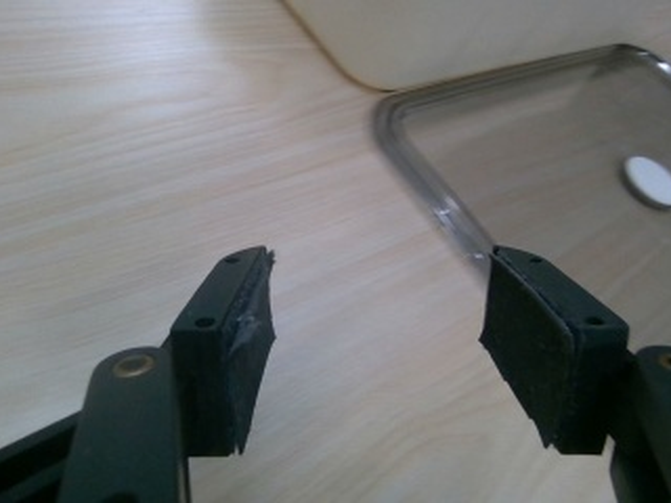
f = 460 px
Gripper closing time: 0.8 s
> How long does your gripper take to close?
My gripper takes 0.8 s to close.
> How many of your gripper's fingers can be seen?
Two gripper fingers can be seen.
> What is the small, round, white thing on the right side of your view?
A small white disc
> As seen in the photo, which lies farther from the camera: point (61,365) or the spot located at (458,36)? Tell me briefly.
The farther one is the spot located at (458,36).
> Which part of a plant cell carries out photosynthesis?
The chloroplast
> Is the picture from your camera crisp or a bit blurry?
It's a bit blurry, with soft edges on the objects.
